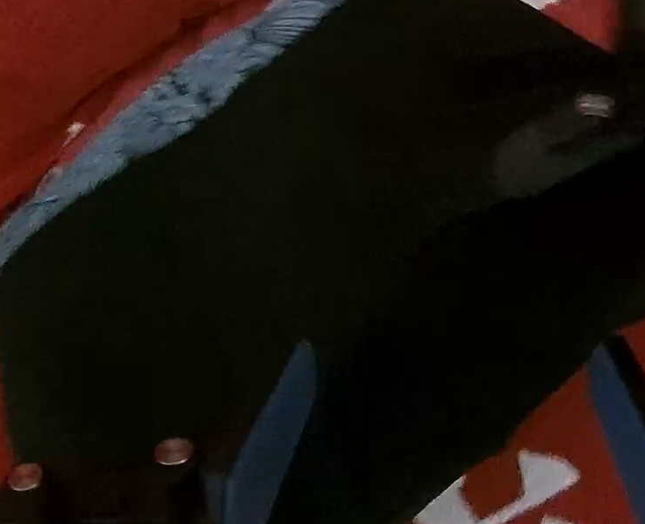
[INFO] the point at 287,129 z distance from camera: 18.5 centimeters.
[INFO] the point at 580,394/the point at 10,173 farther from lens: The point at 10,173.
[INFO] more remote of the point at 17,166 and the point at 247,484: The point at 17,166.
[INFO] more remote of the point at 173,476 and the point at 102,216: The point at 102,216.
[INFO] est. distance the point at 287,129 to the point at 102,216: 8.4 centimeters.
[INFO] point-to-point distance the point at 17,166–the point at 247,484: 31.3 centimeters.
